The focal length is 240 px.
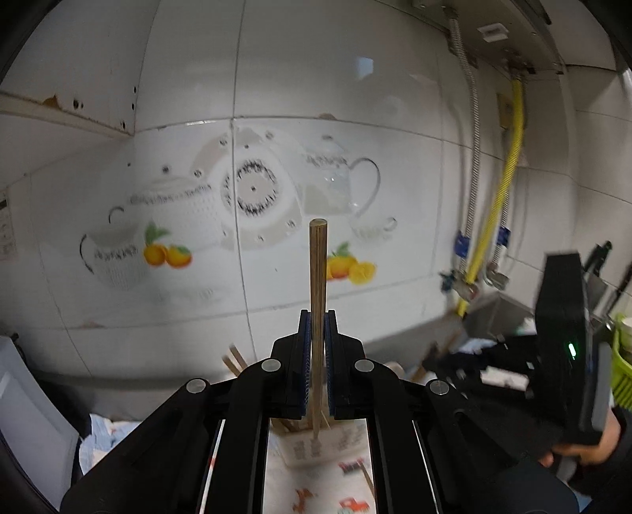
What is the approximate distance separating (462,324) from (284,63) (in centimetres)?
61.9

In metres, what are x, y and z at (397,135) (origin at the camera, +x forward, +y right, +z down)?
(0.314, 0.115, -0.176)

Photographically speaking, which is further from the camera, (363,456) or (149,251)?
(363,456)

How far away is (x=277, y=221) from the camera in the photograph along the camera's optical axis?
0.297 m

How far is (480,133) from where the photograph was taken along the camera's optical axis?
37.1 centimetres

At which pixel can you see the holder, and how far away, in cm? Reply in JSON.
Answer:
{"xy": [320, 445], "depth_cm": 24.3}

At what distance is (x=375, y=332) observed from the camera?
0.422 meters

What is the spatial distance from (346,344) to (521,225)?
0.653 metres

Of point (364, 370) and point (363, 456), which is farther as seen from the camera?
point (363, 456)

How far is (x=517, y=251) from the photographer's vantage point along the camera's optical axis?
49.3 centimetres

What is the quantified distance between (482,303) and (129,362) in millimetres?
767

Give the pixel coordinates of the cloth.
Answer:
[316, 486]

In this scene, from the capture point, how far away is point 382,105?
292 mm

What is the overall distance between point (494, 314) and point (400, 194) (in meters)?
0.506

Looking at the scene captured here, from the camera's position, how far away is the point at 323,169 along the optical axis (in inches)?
11.60

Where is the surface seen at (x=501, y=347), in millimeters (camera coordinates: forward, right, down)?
(160, 162, 81)

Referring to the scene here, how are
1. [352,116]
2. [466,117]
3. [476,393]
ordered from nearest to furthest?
1. [476,393]
2. [352,116]
3. [466,117]

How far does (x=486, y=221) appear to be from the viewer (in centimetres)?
44.0

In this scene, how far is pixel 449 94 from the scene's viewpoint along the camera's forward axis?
1.055 ft
